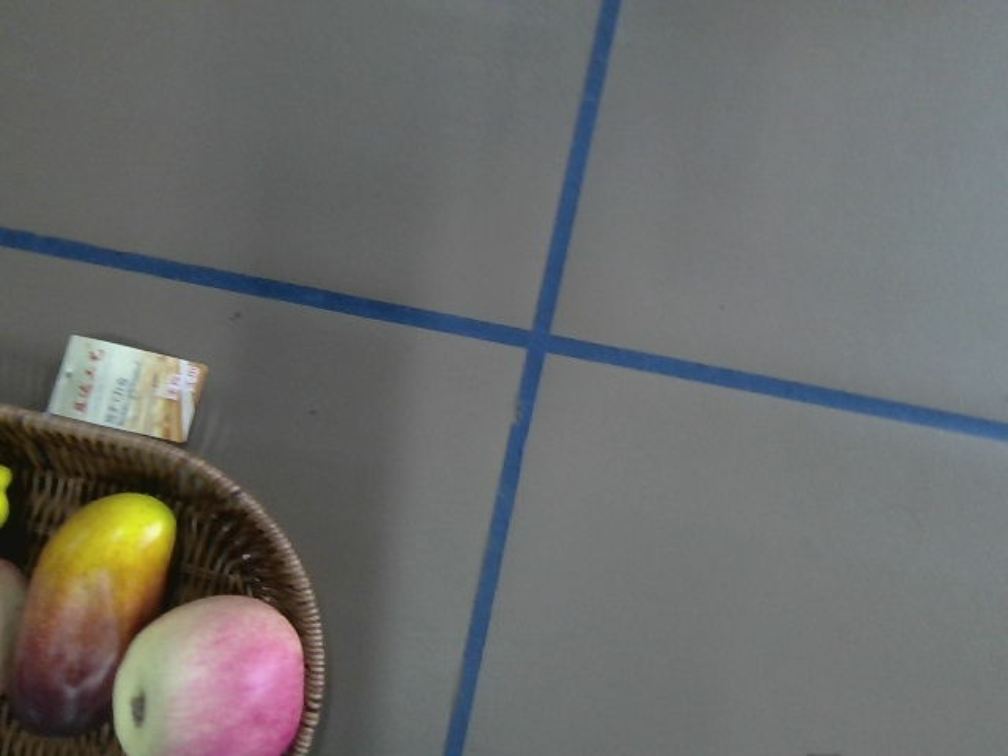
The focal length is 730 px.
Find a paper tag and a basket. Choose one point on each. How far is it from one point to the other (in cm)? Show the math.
Paper tag: at (111, 385), depth ≈ 37.4 cm
Basket: at (68, 463), depth ≈ 36.4 cm
Difference in the image plane ≈ 4.3 cm
Depth difference = 37.4 − 36.4 = 1.0 cm
Distance = √(difference in the image plane² + depth difference²) = √(4.3² + 1.0²) = 4.4 cm
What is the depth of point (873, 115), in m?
0.39
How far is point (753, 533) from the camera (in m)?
0.40
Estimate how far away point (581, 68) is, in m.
0.38
